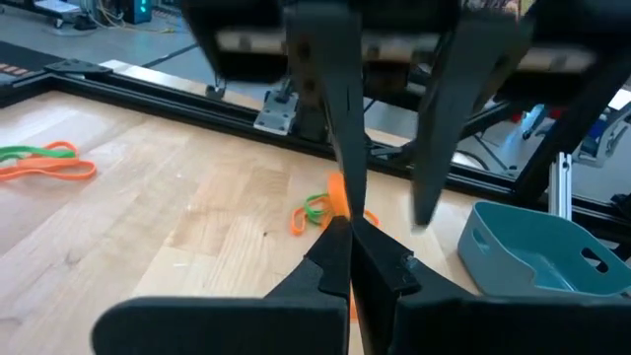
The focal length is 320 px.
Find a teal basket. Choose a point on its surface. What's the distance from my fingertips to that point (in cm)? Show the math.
Where the fingertips would meet: at (347, 236), depth ≈ 11.0 cm
Teal basket: at (530, 254), depth ≈ 39.7 cm
Ahead = object depth - fingertip depth = 39.7 - 11.0 = 28.7 cm
Right of the fingertips ≈ 25.7 cm
Down from the fingertips ≈ 7.4 cm
Total distance = sqrt(ahead^2 + right^2 + down^2) = sqrt(28.7^2 + 25.7^2 + 7.4^2) = 39.2 cm
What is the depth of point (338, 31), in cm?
11.9
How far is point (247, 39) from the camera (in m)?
0.145
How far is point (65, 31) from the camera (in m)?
3.021
